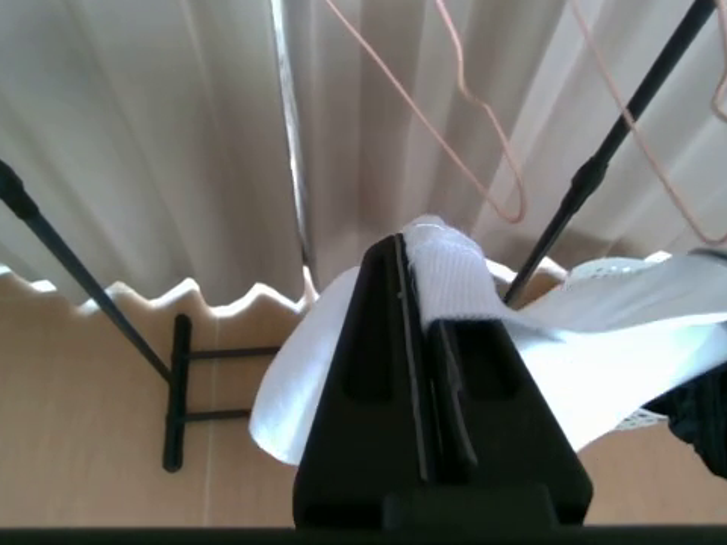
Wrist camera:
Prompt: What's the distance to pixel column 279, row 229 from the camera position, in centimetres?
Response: 115.2 centimetres

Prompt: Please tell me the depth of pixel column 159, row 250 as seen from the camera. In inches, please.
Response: 48.5 inches

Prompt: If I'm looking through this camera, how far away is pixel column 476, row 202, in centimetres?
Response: 113.6 centimetres

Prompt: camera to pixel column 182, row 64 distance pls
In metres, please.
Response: 0.773 metres

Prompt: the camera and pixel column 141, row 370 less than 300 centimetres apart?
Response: yes

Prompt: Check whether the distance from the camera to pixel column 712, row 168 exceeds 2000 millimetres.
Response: no

